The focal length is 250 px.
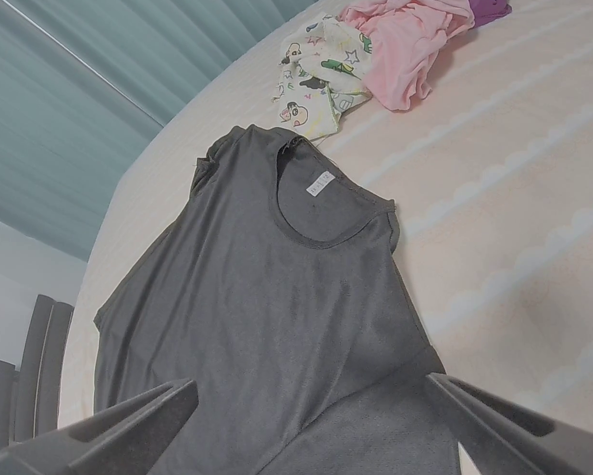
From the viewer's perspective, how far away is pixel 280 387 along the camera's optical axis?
0.184m

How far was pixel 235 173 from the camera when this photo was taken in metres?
0.395

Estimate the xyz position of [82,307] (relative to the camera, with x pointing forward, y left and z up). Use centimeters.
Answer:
(67.5, 74.0, -22.5)

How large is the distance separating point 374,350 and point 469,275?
0.087m

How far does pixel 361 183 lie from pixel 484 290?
15.3 cm

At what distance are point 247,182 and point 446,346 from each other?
31.8 cm

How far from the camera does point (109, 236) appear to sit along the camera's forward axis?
2.627ft

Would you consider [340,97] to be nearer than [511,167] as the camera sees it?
No

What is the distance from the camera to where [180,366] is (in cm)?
26.2

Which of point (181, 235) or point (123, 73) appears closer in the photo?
point (181, 235)

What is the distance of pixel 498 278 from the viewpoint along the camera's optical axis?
14.0 cm

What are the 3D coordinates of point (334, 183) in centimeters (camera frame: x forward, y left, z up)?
(26.5, -4.0, 5.8)

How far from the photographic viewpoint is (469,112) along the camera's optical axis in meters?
0.213

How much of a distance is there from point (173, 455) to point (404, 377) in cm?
27.0

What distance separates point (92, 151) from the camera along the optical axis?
142.2cm

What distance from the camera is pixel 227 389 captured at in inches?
8.30

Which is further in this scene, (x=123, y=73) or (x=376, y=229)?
(x=123, y=73)

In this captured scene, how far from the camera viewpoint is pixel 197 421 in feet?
0.687

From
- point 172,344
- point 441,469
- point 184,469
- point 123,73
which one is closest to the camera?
point 441,469

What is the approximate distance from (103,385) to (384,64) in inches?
27.31

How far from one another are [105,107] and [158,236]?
1.464m

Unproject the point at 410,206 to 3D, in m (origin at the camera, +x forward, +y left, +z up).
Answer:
(0.206, -0.099, 0.028)

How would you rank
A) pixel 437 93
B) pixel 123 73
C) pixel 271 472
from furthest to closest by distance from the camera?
1. pixel 123 73
2. pixel 437 93
3. pixel 271 472
